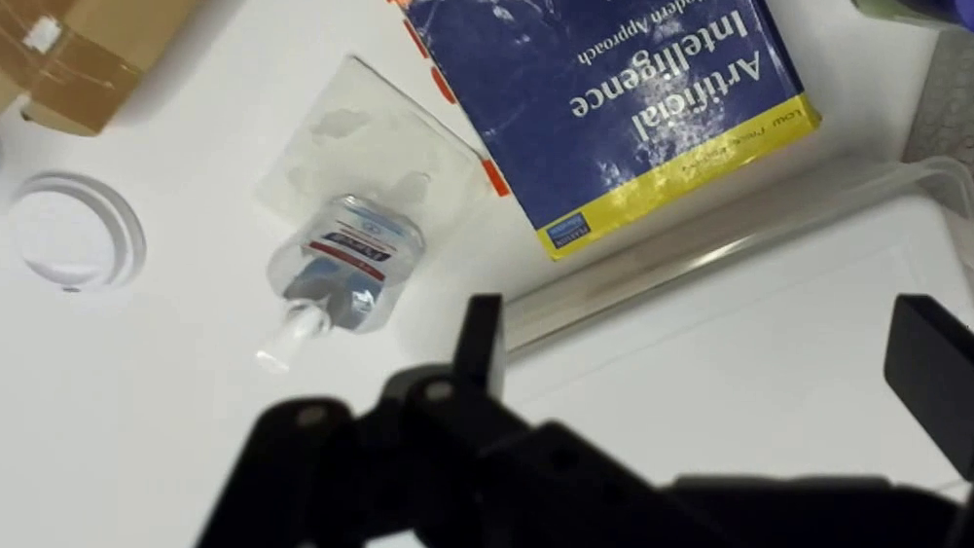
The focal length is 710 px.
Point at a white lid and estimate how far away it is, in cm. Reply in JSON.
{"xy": [71, 219], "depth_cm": 48.8}
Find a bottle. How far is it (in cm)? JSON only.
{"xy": [343, 265], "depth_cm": 40.3}
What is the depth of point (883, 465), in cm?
40.4
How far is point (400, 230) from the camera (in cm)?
47.7
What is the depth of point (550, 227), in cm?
44.2
